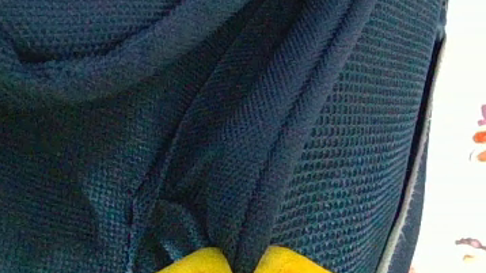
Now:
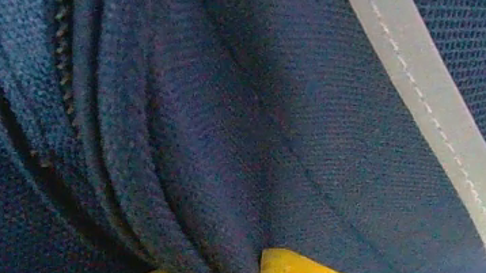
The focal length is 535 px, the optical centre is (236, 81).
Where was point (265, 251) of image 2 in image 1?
on the gripper
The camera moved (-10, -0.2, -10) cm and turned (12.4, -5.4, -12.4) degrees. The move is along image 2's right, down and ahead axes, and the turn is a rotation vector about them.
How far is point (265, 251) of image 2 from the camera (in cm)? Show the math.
Match in image 1: it moves with the camera, so can't triangulate
Depth by eye ≈ 9.2 cm
